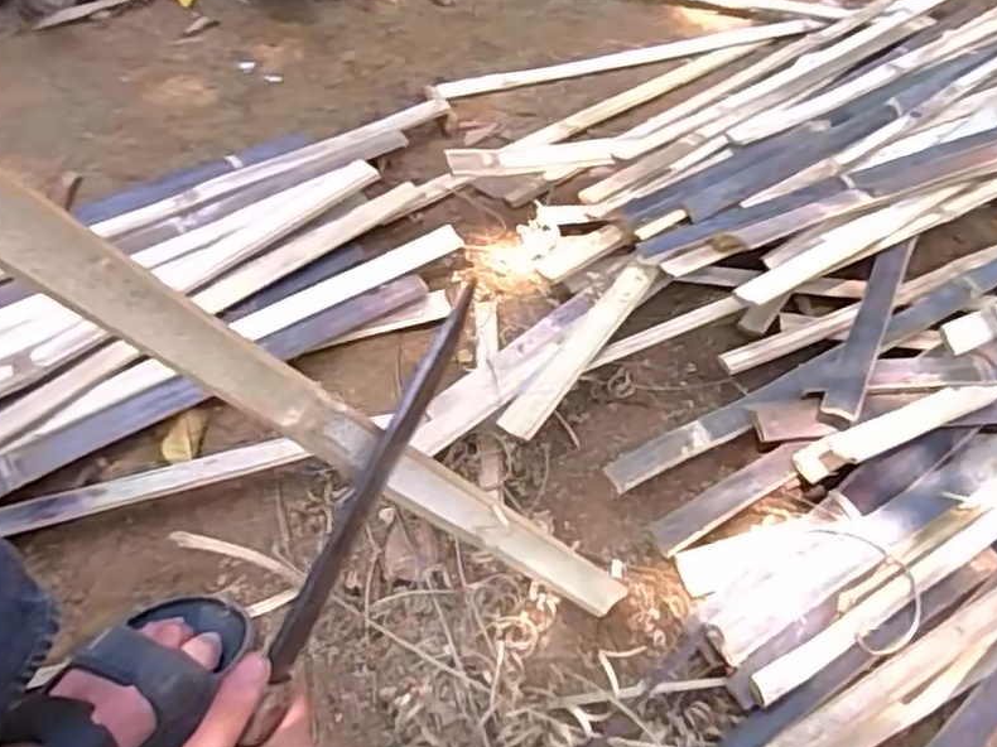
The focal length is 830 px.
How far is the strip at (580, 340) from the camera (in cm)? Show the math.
Edge pixels: (651, 265), (508, 435)
Actual span ≈ 21.1 cm
Span in the image = √((651 - 508)² + (435 - 265)²) = 222 px
Depth = focal length × actual span / span in the image = 830 × 21.1 / 222 = 78.9 cm
